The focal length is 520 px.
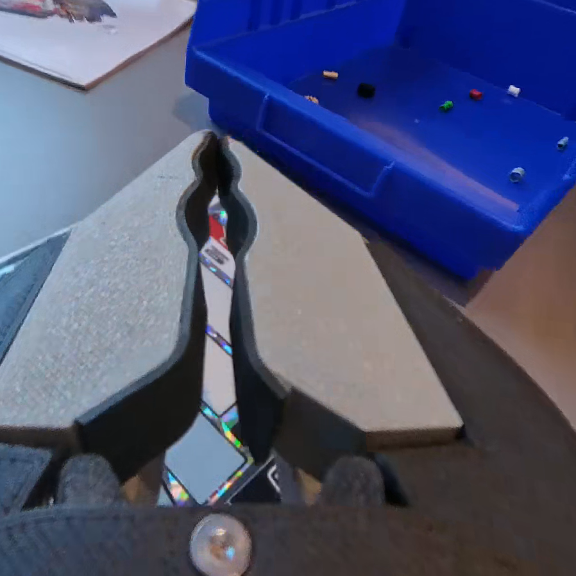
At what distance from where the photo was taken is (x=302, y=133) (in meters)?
0.266

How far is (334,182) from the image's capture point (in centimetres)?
28.2

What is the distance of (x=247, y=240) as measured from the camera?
96mm

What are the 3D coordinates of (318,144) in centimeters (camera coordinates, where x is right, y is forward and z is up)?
(1.4, 26.3, 7.7)

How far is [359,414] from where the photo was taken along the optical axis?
0.236 ft

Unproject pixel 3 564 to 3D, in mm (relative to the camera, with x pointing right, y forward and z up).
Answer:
(-27, 51, -25)

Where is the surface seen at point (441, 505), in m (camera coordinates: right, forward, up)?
(0.016, 0.065, -0.023)

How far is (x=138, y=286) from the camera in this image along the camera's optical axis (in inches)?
3.32

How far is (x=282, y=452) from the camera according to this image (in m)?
0.081

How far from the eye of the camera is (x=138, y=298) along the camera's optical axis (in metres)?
0.082

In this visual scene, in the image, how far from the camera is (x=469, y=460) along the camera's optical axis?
70 mm

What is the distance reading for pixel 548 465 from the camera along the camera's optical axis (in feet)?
0.232
